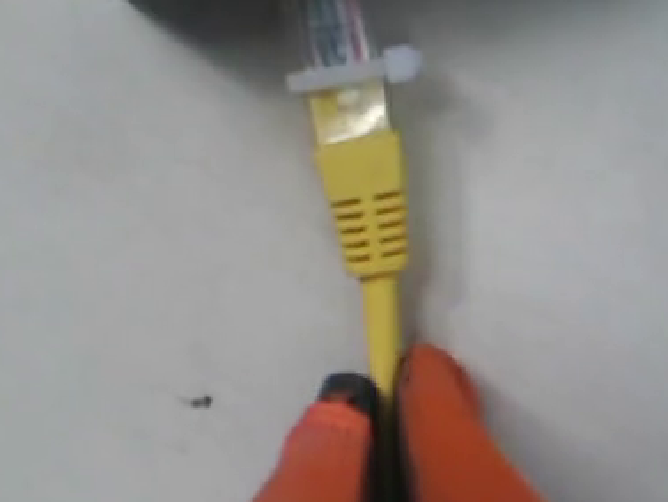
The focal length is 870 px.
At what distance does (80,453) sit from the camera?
134mm

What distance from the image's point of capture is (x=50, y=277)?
0.130 meters

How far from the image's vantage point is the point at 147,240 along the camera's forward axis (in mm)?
129

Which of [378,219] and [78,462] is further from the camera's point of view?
[78,462]

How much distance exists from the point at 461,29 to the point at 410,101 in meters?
0.013

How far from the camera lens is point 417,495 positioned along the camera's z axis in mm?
85

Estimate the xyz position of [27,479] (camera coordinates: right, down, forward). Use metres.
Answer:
(-0.045, 0.034, 0.135)

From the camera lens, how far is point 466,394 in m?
0.129

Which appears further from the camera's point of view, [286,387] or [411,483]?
[286,387]

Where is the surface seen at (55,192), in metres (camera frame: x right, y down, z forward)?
(-0.040, -0.009, 0.129)

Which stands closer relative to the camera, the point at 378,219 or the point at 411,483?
the point at 411,483

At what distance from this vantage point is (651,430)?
5.18 inches

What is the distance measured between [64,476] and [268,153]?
57 millimetres

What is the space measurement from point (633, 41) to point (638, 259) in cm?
3.2

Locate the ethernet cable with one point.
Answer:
(367, 222)

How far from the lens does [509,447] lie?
0.434ft

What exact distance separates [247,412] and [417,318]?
0.029 m

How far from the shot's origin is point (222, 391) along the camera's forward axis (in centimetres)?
13.2
